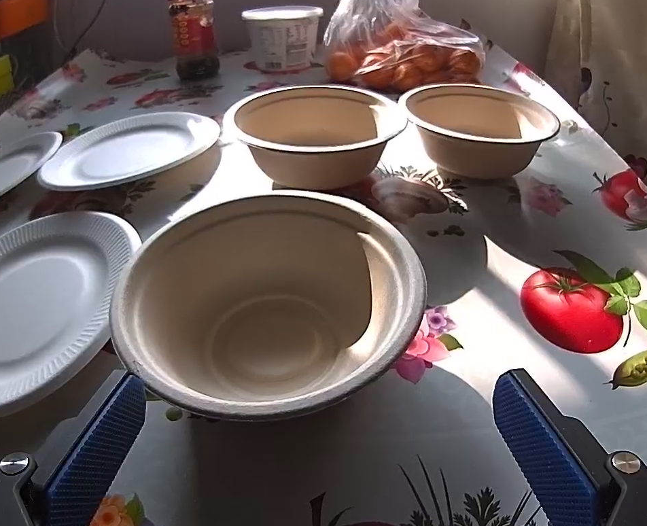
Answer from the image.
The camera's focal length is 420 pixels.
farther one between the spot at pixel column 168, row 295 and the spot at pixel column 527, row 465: The spot at pixel column 168, row 295.
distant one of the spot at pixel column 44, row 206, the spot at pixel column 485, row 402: The spot at pixel column 44, row 206.
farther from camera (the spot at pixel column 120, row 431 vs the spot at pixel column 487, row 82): The spot at pixel column 487, row 82.
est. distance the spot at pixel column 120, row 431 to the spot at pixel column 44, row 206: 30.7 centimetres.
